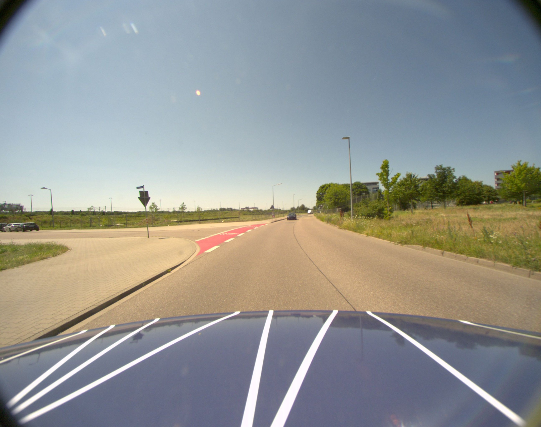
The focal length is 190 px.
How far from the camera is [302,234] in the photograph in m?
14.6

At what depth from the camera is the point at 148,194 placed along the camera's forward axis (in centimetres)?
1405

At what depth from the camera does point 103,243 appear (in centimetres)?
1282

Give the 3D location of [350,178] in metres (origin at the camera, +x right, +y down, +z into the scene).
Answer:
(7.16, -3.32, 17.15)

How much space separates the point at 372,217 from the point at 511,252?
1329cm

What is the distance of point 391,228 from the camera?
13.3 metres

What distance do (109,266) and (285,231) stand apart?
12.6m

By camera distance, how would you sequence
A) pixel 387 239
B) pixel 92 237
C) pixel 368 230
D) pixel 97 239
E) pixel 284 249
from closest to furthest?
1. pixel 284 249
2. pixel 387 239
3. pixel 368 230
4. pixel 97 239
5. pixel 92 237

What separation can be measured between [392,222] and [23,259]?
2220cm

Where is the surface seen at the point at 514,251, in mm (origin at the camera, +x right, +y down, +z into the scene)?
(6713, 988, 5248)

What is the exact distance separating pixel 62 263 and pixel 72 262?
0.25m

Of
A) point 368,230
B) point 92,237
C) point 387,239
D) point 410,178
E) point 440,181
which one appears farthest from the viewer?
point 440,181

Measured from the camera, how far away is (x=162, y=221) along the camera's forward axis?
34543mm

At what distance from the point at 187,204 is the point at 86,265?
5715cm

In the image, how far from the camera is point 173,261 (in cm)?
701

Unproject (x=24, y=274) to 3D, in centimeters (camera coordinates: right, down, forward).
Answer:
(-722, 172, 555)

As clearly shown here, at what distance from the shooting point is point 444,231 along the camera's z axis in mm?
7992

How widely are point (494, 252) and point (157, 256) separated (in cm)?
1138

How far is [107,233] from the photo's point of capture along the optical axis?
74.0ft

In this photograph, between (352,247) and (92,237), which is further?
(92,237)

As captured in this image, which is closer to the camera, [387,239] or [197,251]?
[197,251]

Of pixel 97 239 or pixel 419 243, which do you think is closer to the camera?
pixel 419 243

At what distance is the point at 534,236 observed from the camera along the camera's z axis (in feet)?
21.8
